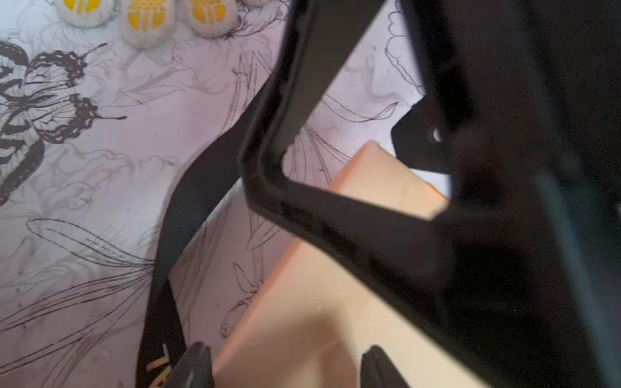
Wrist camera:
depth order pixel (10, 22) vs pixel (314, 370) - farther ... pixel (10, 22)
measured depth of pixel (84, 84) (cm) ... 17.5
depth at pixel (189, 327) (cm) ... 15.6
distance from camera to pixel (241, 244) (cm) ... 17.2
